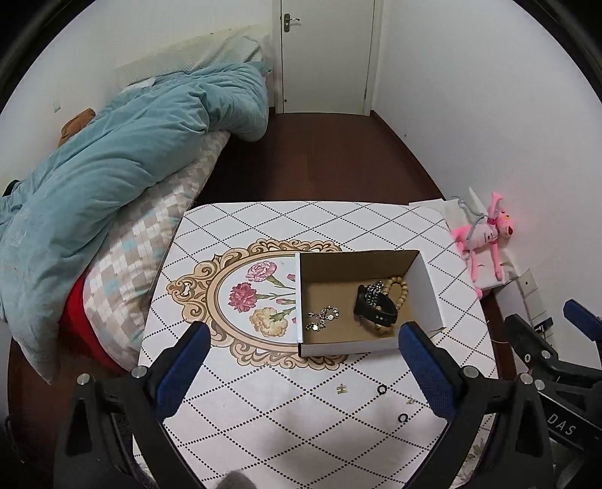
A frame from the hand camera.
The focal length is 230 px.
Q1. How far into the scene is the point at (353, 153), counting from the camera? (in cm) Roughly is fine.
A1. Somewhere near 144cm.

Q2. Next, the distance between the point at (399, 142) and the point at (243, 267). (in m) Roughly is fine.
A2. Just about 1.66m.

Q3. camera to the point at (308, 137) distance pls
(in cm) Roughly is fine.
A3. It's roughly 157cm from the lens.

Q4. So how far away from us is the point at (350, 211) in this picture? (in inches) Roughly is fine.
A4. Estimated at 18in.

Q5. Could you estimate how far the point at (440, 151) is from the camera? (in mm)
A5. 1024mm or so.

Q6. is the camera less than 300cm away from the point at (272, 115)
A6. Yep

